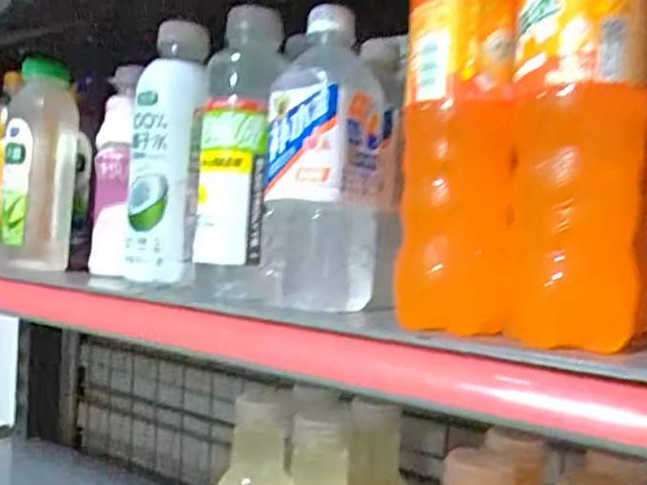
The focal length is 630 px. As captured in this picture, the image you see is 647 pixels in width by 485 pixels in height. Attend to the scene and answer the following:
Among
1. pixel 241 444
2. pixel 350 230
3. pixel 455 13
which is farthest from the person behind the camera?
pixel 241 444

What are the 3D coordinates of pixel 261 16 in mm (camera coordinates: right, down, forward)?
(-45, -163, 459)

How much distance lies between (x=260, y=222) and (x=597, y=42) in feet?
0.767

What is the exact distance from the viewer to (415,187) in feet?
1.101

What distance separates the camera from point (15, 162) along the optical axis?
60.8 cm

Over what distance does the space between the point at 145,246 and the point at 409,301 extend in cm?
24.0

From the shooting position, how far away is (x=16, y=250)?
0.605 metres

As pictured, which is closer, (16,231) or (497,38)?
(497,38)

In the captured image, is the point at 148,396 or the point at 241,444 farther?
the point at 148,396

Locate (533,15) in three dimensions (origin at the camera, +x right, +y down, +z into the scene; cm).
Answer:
(10.0, -10.8, 30.1)

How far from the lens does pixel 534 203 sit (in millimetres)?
302

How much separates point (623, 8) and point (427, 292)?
16.2cm

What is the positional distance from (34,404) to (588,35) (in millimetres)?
1012

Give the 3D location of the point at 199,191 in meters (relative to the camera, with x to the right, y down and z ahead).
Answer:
(-0.090, -0.037, 0.457)

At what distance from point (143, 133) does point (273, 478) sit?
0.953ft

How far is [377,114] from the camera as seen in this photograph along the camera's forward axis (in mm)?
409

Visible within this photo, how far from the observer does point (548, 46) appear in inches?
11.40

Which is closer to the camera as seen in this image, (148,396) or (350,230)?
(350,230)

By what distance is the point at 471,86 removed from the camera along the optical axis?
320mm

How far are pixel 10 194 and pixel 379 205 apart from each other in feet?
1.227

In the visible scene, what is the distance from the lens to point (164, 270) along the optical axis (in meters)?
0.494

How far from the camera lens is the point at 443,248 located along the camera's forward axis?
0.330 m

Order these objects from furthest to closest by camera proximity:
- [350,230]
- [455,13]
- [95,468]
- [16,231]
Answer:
[95,468], [16,231], [350,230], [455,13]
